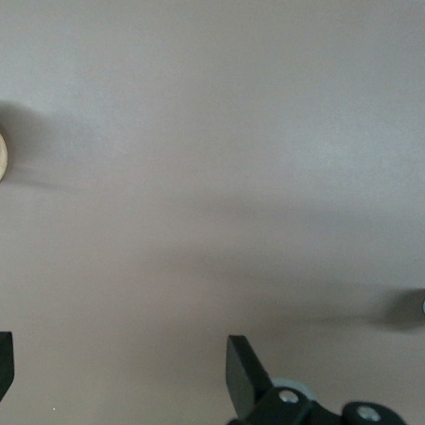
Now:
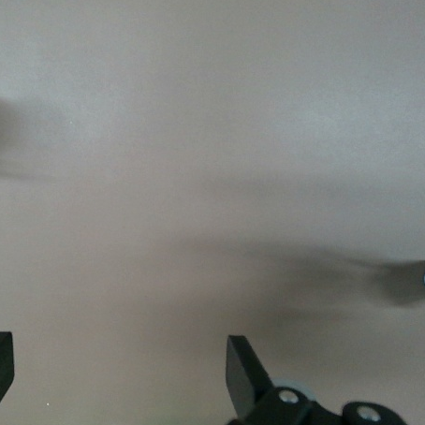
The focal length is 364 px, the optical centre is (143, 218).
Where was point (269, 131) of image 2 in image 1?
[284, 158]
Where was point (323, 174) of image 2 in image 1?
[332, 201]
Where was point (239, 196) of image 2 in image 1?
[252, 217]
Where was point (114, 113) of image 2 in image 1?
[140, 132]
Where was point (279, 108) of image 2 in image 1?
[295, 137]
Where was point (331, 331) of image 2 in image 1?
[332, 352]
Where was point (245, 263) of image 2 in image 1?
[254, 281]
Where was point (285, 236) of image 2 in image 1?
[294, 258]
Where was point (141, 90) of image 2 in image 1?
[167, 112]
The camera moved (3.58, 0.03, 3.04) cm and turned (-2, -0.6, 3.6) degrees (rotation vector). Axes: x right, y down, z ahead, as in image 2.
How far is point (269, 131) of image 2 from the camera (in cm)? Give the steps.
In image 1: (284, 158)
Lens distortion: small
With the camera's turn undone = (284, 158) rotated by (2, 0.6, -3.6) degrees = (285, 136)
Disparity in x = 285 - 269 = 16 px
Pixels from centre = 285 - 143 = 142 px
Depth = (focal length * move right - pixels from centre * move ahead) / disparity = (364 * 3.58 - 142 * 3.04) / 16 = (1303.12 - 431.68) / 16 = 871.44 / 16 = 54.5 cm
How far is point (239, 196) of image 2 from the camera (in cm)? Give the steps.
In image 1: (252, 217)
Lens distortion: small
With the camera's turn undone = (252, 217) rotated by (2, 0.6, -3.6) degrees = (256, 197)
Disparity in x = 256 - 239 = 17 px
Pixels from centre = 256 - 143 = 113 px
Depth = (focal length * move right - pixels from centre * move ahead) / disparity = (364 * 3.58 - 113 * 3.04) / 17 = (1303.12 - 343.52) / 17 = 959.6 / 17 = 56.4 cm
